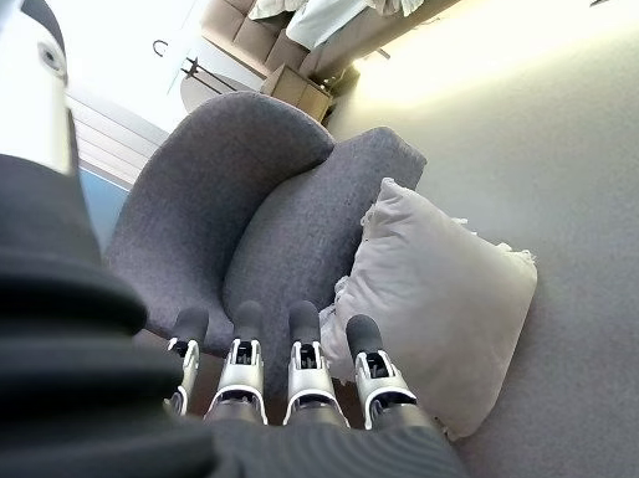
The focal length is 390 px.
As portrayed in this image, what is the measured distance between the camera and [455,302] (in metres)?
0.74

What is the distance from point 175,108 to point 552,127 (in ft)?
5.79

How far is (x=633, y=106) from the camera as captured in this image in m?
0.92

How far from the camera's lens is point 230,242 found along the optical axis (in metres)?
1.30

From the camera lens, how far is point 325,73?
2139 mm

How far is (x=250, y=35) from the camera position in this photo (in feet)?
7.48

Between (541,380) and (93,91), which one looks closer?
(541,380)

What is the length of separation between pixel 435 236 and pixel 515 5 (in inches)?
40.19

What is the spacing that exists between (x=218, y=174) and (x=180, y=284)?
1.270ft

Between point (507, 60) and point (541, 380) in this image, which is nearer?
point (541, 380)

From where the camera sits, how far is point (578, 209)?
90.4 centimetres

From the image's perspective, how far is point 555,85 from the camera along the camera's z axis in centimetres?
110.8

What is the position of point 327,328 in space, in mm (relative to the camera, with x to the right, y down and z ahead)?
(12, 170, 756)

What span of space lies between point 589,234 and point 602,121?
27.9 cm

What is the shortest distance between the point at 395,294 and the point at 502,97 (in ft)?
2.69

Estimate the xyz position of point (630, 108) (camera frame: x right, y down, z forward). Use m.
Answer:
(0.634, -0.273, 0.924)

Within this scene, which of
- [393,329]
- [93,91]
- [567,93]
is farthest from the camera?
[93,91]

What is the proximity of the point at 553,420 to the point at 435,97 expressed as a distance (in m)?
1.12

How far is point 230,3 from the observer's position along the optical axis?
220.4 centimetres

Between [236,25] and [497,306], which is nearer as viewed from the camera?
[497,306]

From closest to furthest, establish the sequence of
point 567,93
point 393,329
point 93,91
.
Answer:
point 393,329
point 567,93
point 93,91

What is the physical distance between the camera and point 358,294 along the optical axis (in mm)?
746

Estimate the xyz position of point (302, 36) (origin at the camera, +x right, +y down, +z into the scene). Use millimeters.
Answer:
(-106, -1164, 2236)
